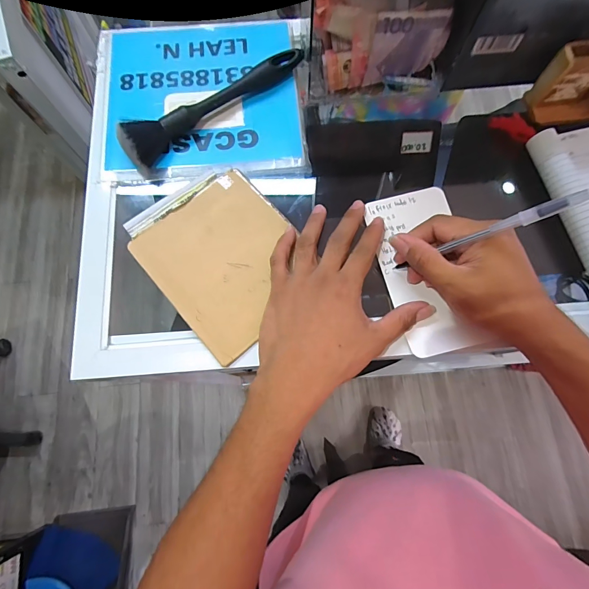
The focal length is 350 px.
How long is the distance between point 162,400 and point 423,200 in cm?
121.3

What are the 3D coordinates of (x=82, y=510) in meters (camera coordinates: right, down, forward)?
(-0.715, 0.728, 1.178)

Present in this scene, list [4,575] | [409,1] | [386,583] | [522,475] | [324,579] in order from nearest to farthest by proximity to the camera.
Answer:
1. [386,583]
2. [324,579]
3. [409,1]
4. [4,575]
5. [522,475]

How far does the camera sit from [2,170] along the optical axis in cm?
151.6

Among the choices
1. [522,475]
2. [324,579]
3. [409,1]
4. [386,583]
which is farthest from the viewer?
[522,475]

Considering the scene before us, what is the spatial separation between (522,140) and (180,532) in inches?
18.89

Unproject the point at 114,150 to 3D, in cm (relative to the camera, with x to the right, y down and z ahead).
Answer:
(-19.2, -15.4, 37.4)

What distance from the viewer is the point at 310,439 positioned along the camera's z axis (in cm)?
124.2

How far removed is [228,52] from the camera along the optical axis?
15.95 inches

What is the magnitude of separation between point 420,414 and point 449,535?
1.118 metres

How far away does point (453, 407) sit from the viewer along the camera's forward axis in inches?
50.33

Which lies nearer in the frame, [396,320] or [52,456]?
[396,320]

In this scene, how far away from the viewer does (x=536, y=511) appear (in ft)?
3.846

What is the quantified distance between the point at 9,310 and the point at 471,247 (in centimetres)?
163.5

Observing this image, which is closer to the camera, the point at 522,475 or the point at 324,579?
the point at 324,579

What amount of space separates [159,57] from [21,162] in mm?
1510

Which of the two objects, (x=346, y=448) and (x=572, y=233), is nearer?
(x=572, y=233)

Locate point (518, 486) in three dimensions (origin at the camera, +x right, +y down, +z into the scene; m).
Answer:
(0.765, 0.655, 1.197)

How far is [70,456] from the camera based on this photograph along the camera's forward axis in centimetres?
123.1

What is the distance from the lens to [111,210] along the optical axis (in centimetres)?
35.6

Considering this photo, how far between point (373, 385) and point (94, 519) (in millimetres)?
1036

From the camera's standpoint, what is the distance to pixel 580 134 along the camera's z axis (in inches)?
14.01

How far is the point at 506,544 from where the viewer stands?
232mm
